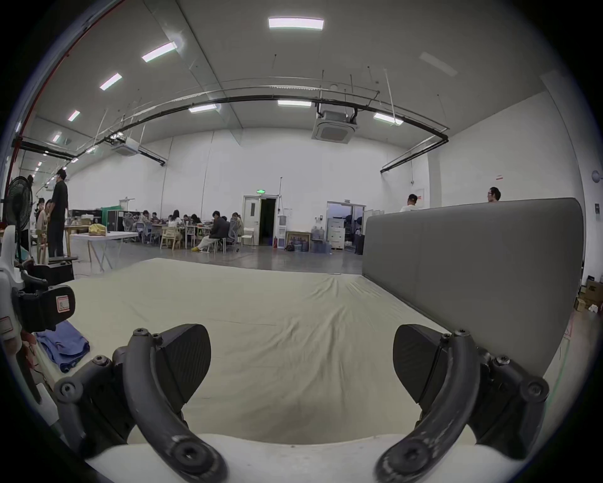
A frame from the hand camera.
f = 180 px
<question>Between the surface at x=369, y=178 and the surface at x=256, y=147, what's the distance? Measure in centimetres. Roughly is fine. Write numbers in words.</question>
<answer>Five hundred fourteen centimetres.</answer>
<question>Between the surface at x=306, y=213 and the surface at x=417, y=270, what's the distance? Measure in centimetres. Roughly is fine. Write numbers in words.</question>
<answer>Six hundred sixty-four centimetres.</answer>
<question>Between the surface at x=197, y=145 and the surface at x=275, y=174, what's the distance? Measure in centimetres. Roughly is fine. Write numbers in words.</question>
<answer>Four hundred nineteen centimetres.</answer>
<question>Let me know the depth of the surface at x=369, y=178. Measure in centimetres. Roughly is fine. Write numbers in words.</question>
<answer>Seven hundred twenty-four centimetres.</answer>
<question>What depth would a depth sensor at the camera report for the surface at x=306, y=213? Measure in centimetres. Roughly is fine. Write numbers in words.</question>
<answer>Seven hundred twenty-five centimetres.</answer>
